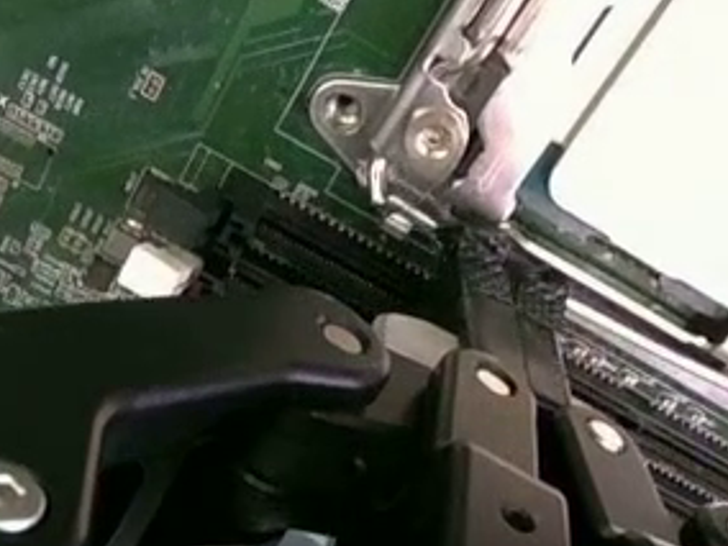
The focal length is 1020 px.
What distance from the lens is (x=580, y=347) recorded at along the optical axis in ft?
0.529

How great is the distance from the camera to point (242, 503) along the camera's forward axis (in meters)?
0.106

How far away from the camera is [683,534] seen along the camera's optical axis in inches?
4.42

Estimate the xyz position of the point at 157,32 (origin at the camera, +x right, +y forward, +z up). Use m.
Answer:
(-0.028, 0.146, 0.033)

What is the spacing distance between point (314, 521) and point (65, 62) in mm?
78

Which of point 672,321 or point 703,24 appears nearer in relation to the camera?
point 703,24

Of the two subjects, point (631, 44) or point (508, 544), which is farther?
point (631, 44)

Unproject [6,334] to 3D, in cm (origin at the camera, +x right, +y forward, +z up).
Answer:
(-3.1, 8.9, -0.5)

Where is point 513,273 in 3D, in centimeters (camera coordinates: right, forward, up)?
(2.3, 15.3, 0.0)

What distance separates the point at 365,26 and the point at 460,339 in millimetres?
45

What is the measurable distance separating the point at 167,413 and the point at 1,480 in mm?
21

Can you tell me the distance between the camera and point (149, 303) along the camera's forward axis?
0.337 feet

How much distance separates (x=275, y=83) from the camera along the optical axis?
0.148m

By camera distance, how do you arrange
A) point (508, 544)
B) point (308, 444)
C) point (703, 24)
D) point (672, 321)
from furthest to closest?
1. point (672, 321)
2. point (703, 24)
3. point (308, 444)
4. point (508, 544)

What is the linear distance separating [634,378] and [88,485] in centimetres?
10.8

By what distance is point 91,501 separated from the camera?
0.251 ft

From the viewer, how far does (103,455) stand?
85mm

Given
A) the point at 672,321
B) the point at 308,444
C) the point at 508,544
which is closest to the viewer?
the point at 508,544

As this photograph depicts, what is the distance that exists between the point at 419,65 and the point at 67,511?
86 mm

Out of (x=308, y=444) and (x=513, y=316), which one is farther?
(x=513, y=316)

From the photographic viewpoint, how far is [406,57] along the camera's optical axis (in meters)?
0.145

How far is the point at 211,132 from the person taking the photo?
5.95 inches

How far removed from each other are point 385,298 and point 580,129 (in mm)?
40
